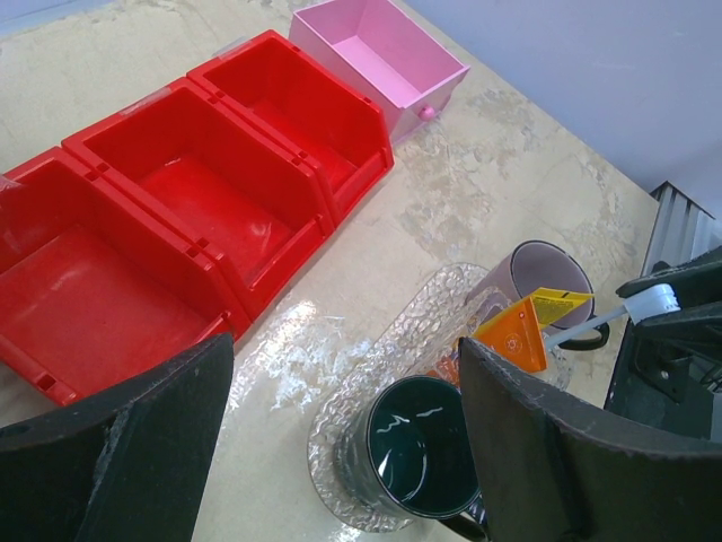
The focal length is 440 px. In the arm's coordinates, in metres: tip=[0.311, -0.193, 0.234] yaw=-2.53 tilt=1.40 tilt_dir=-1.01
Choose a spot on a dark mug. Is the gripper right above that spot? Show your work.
Dark mug: pixel (404, 462)
Where the gripper would land: (266, 453)
Gap right in the picture ≈ 0.107 m
Gap up in the picture ≈ -0.002 m
Picture right, in the arm's axes = (cos(yaw), sin(yaw)) = (cos(-2.53), sin(-2.53)) = (-0.819, -0.574)
Picture up, in the arm's axes = (-sin(yaw), cos(yaw)) = (0.574, -0.819)
Move = gap right × picture right + gap up × picture up = 0.107 × (-0.819, -0.574) + (-0.002) × (0.574, -0.819) = (-0.089, -0.060) m
New position = tip + move = (0.311, -0.193) + (-0.089, -0.060) = (0.222, -0.253) m
Length of the move = √((-0.089)² + (-0.060)²) = 0.107 m
Lined up (within 0.02 m)? 0.107 ≥ 0.02, so no
